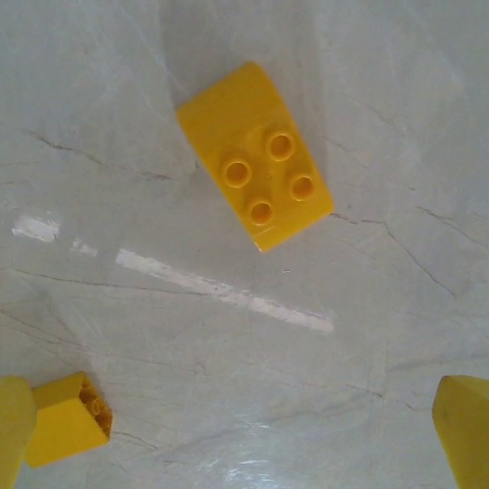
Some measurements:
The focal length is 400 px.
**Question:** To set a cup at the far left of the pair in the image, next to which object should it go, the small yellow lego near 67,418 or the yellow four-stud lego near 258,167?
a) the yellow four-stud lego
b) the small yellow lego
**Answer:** b) the small yellow lego

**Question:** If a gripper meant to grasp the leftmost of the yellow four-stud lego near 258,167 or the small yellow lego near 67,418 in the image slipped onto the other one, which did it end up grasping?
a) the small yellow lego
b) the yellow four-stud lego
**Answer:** b) the yellow four-stud lego

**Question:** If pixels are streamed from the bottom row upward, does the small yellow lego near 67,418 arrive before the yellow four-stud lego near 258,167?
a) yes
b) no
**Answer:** a) yes

